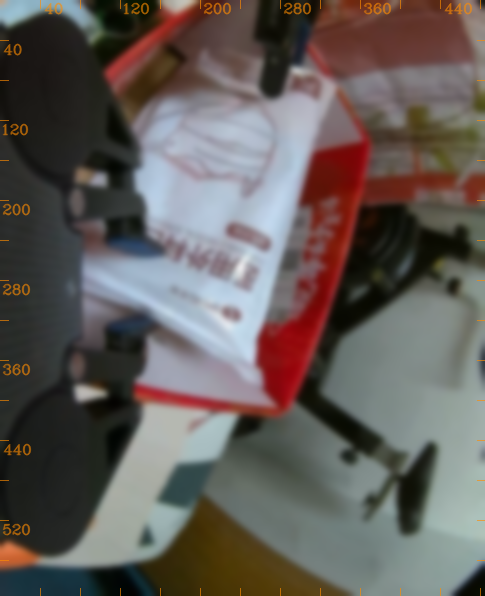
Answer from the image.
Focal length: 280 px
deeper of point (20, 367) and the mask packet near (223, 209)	the mask packet near (223, 209)
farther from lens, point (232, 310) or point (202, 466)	point (202, 466)
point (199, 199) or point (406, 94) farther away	point (406, 94)
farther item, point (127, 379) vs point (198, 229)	point (198, 229)
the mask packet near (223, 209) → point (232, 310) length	6 cm
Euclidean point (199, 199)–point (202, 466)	37 cm
